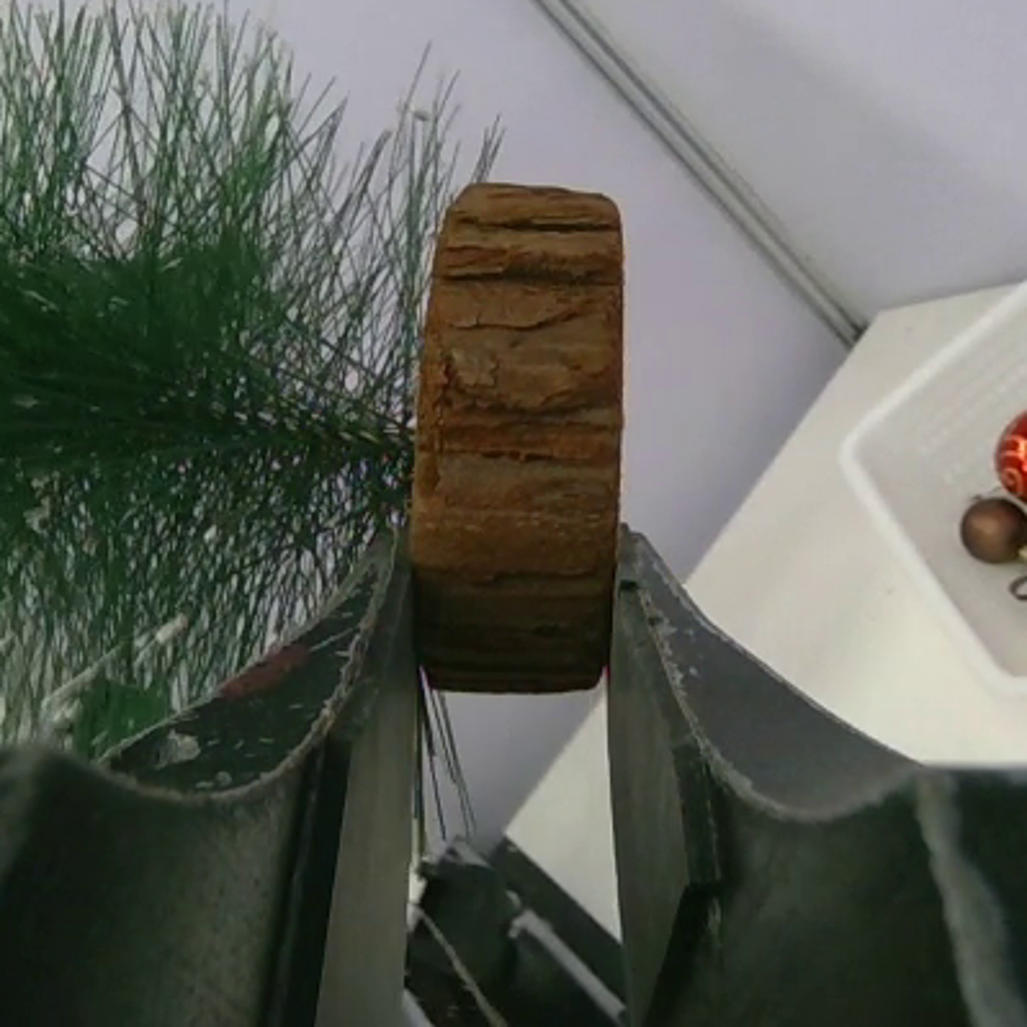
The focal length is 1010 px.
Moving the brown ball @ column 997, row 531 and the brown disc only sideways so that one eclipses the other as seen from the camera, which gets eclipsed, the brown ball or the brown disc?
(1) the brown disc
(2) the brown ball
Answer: (2) the brown ball
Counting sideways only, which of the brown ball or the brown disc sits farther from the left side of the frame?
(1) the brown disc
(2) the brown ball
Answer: (2) the brown ball
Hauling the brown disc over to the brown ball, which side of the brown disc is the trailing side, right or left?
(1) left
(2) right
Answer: (1) left
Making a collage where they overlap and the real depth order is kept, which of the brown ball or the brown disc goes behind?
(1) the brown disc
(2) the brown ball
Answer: (2) the brown ball
